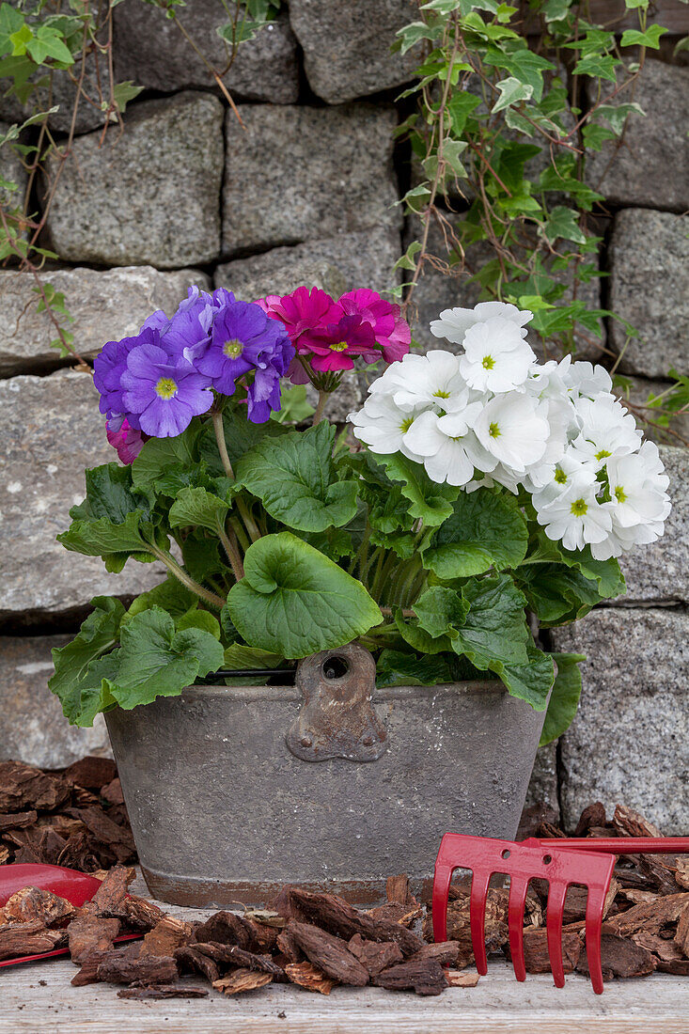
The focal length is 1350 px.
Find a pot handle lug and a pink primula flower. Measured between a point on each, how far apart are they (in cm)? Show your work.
Pot handle lug: at (337, 707), depth ≈ 81.5 cm
Pink primula flower: at (338, 329), depth ≈ 84.7 cm
Gap in the image plane ≈ 23.3 cm
Depth gap = 84.7 - 81.5 = 3.2 cm
Straight-line distance = sqrt(gap in the image plane^2 + depth gap^2) = sqrt(23.3^2 + 3.2^2) = 23.5 cm
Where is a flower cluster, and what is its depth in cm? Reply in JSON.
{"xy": [521, 430], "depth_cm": 81.4}
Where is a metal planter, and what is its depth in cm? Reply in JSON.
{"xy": [317, 778], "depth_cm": 82.1}
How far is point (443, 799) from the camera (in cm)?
83.5
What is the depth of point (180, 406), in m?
0.814
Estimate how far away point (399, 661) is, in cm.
86.2
